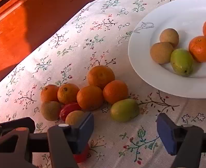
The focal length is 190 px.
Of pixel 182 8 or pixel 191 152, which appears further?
pixel 182 8

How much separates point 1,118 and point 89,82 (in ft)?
0.626

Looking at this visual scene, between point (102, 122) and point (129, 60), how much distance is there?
8.7 cm

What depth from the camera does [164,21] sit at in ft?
0.918

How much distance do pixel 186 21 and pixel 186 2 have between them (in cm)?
4.6

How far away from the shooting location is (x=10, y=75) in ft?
1.285

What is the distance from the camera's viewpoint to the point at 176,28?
0.262 metres

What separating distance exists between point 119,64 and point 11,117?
0.653 ft

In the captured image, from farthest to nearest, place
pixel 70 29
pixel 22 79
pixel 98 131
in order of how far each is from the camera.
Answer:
1. pixel 70 29
2. pixel 22 79
3. pixel 98 131

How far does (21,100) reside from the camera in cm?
31.7

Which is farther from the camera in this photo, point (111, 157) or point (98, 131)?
point (98, 131)

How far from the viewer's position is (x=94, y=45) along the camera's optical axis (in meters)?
0.335

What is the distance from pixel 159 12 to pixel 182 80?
5.76 inches

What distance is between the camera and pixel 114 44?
0.308 meters

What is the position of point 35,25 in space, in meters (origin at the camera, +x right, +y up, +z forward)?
(-0.157, 0.130, 0.408)

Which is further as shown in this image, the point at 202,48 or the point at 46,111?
the point at 46,111

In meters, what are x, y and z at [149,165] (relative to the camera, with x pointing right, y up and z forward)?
(0.041, -0.075, 0.164)

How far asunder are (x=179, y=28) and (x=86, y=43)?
169 mm

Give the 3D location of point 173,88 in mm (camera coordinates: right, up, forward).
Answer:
(74, -5, 195)

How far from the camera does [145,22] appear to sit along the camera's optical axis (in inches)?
11.30

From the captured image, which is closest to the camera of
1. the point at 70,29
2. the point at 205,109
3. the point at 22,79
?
the point at 205,109

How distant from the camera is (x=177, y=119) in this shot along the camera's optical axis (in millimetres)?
183

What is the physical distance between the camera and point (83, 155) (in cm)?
19.2
